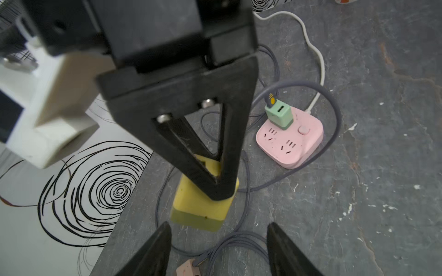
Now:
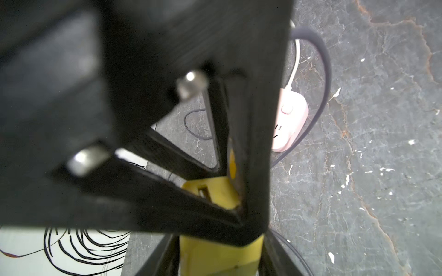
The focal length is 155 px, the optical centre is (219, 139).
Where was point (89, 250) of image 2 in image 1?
[78, 219]
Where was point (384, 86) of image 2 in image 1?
[398, 131]
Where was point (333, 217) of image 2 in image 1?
[330, 241]
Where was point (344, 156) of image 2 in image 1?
[350, 186]
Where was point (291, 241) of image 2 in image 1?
hidden
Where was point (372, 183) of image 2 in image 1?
[373, 217]
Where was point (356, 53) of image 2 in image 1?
[376, 96]
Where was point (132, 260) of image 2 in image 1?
[116, 242]
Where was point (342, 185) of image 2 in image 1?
[344, 213]
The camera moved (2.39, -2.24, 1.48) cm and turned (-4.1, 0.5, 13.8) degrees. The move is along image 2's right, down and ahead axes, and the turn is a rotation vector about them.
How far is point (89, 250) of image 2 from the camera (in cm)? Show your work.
In image 1: (78, 219)
Lens distortion: small, but non-square pixels can throw off triangulation
Depth ~ 44.9 cm
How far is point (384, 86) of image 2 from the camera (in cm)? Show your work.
In image 1: (398, 131)
Lens distortion: small
With the camera's turn undone = (398, 131) rotated by (4.1, -0.5, -13.8) degrees = (389, 77)
Shift in y = 77 - 86 = -9 px, too small to triangulate
Depth ~ 21.3 cm
